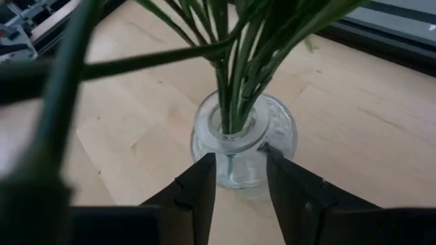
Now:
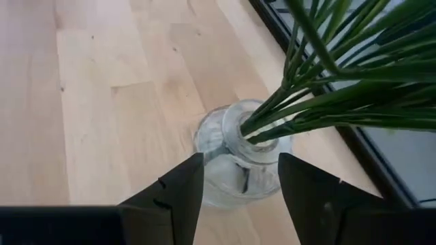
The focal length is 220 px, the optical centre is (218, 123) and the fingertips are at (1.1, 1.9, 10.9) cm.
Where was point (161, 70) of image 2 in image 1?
[159, 107]
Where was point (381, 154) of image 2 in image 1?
[421, 40]
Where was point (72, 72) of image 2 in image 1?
[99, 154]
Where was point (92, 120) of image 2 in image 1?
[131, 182]
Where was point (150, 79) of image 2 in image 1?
[154, 120]
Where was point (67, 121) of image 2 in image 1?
[114, 194]
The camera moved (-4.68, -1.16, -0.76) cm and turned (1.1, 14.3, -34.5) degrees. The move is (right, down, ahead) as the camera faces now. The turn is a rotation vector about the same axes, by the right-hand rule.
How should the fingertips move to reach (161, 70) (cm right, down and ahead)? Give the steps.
Same point in image 1: (159, 107)
Lens distortion: small
With the camera's turn undone = (159, 107) rotated by (-1.1, -14.3, 34.5) degrees = (119, 59)
Parallax in x = 119 - 161 = -42 px
Pixels from centre = 119 - 218 = -99 px
Depth = (focal length * move right - pixels from centre * move ahead) / parallax = (220 * (-4.68) - (-99) * (-0.76)) / (-42) = (-1029.6 - 75.24) / (-42) = -1104.84 / (-42) = 26.3 cm
Right of the camera: about -7.0 cm
Down from the camera: about -6.4 cm
Offset = (right, down, depth) - fingertips = (-7.0, -6.4, 26.3) - (1.1, 1.9, 10.9) = (-8.1, -8.3, 15.4) cm
If I closed now, would that point be between the fingertips? no
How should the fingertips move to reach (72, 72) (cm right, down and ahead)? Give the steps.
Same point in image 1: (99, 154)
Lens distortion: small
With the camera's turn undone = (99, 154) rotated by (-1.1, -14.3, 34.5) degrees = (21, 59)
Parallax in x = 21 - 72 = -51 px
Pixels from centre = 21 - 218 = -197 px
Depth = (focal length * move right - pixels from centre * move ahead) / parallax = (220 * (-4.68) - (-197) * (-0.76)) / (-51) = (-1029.6 - 149.72) / (-51) = -1179.32 / (-51) = 23.1 cm
Right of the camera: about -15.6 cm
Down from the camera: about -5.5 cm
Offset = (right, down, depth) - fingertips = (-15.6, -5.5, 23.1) - (1.1, 1.9, 10.9) = (-16.7, -7.4, 12.2) cm
If I closed now, would that point be between the fingertips? no
